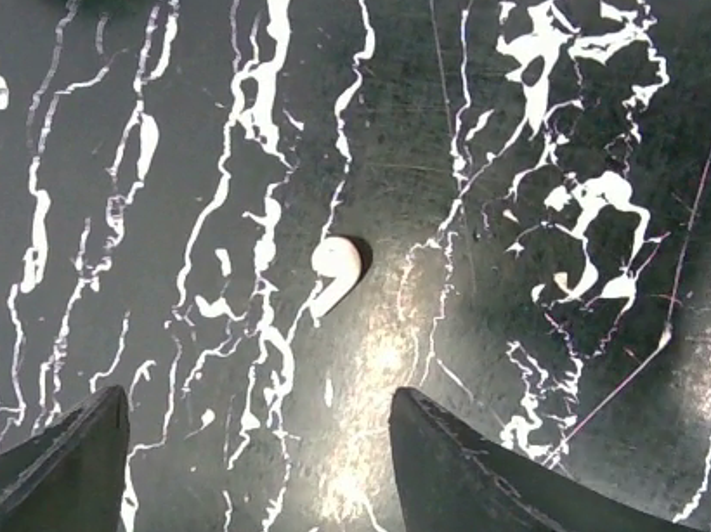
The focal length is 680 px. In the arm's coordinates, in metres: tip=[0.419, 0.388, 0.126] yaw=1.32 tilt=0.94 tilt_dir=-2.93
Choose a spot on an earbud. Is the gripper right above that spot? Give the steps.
Earbud: pixel (337, 260)
Going straight down, the gripper lands at: (419, 346)
Gap right in the image ~ -0.029 m
Gap up in the image ~ 0.031 m
Image right, in the arm's axes = (cos(yaw), sin(yaw)) = (cos(1.32), sin(1.32)) = (0.248, 0.969)
Image up, in the arm's axes = (-sin(yaw), cos(yaw)) = (-0.969, 0.248)
Move = gap right * image right + gap up * image up = -0.029 * (0.248, 0.969) + 0.031 * (-0.969, 0.248) = (-0.037, -0.020) m
Goal = tip + move = (0.419, 0.388) + (-0.037, -0.020) = (0.382, 0.368) m
Length of the move = sqrt((-0.037)**2 + (-0.020)**2) = 0.042 m
Lined up (within 0.02 m)? 0.042 >= 0.02, so no
